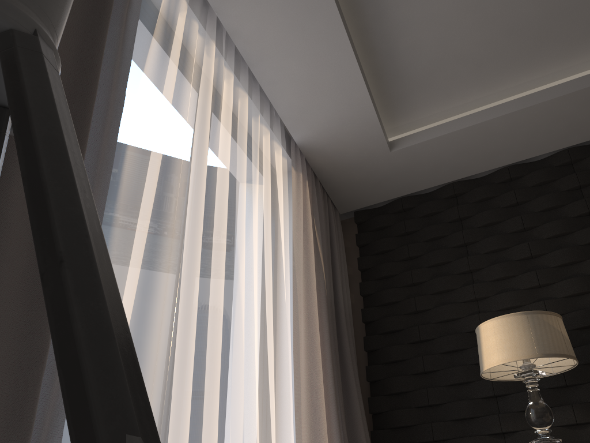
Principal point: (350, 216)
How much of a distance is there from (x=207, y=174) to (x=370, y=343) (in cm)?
185

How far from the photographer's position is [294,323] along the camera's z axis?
8.61 ft

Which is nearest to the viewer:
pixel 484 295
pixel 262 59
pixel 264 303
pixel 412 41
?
pixel 264 303

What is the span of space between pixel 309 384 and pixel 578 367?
4.93ft

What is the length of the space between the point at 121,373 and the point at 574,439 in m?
3.03

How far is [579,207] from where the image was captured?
322cm

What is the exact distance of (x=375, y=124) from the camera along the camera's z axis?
311 centimetres

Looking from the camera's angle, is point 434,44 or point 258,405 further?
point 434,44

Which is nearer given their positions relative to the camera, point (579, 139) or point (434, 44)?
point (434, 44)

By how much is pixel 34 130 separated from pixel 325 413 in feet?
8.46

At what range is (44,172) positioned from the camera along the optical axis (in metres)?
0.26

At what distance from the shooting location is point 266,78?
8.94 ft

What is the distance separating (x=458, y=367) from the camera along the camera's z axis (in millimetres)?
3097

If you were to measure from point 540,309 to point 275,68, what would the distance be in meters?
2.07

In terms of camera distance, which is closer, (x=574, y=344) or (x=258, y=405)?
(x=258, y=405)

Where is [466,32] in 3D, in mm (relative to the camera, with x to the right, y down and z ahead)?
(633, -1004, 2770)

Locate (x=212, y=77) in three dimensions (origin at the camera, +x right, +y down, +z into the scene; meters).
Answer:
(-0.59, -0.60, 2.17)

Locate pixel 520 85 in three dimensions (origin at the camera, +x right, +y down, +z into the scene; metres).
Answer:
(1.06, -0.81, 3.15)

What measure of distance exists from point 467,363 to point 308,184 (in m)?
1.51

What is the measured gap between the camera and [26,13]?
0.33 meters

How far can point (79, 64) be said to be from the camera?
128 cm

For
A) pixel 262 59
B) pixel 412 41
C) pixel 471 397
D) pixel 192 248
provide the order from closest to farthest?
pixel 192 248 < pixel 262 59 < pixel 412 41 < pixel 471 397

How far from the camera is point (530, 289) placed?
3.15m
